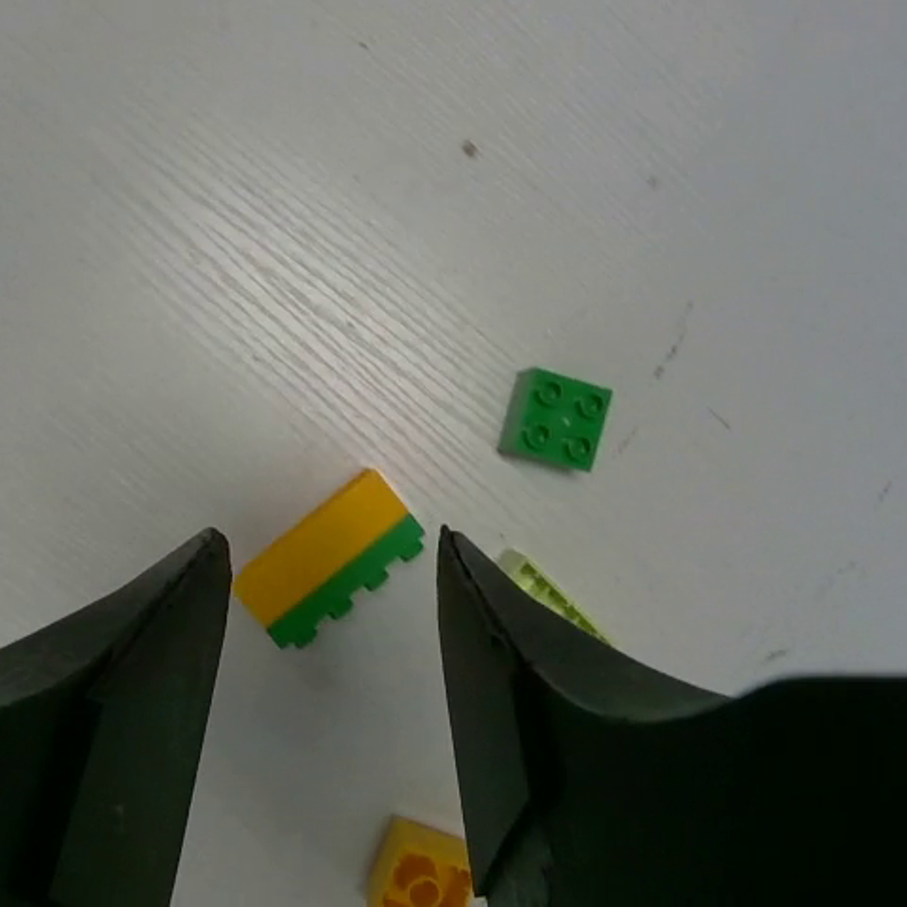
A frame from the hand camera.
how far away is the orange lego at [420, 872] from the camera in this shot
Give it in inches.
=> I'd say 10.5 inches.
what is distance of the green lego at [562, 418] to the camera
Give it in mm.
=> About 269 millimeters from the camera.
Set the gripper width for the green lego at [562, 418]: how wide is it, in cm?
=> It measures about 3.6 centimeters.
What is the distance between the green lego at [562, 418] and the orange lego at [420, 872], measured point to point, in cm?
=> Roughly 17.3 centimeters in a straight line.
